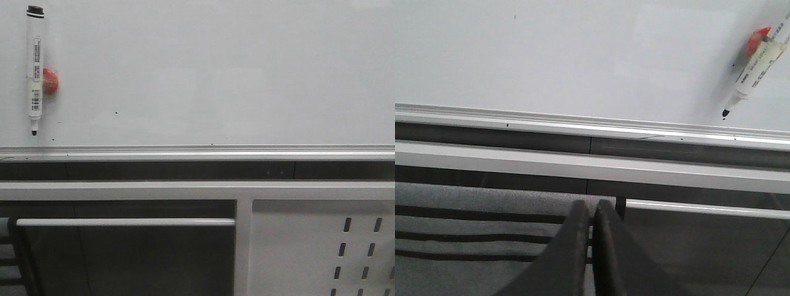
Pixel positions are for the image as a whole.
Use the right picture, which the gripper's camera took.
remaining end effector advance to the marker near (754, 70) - 0.135 m.
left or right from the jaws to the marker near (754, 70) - Right.
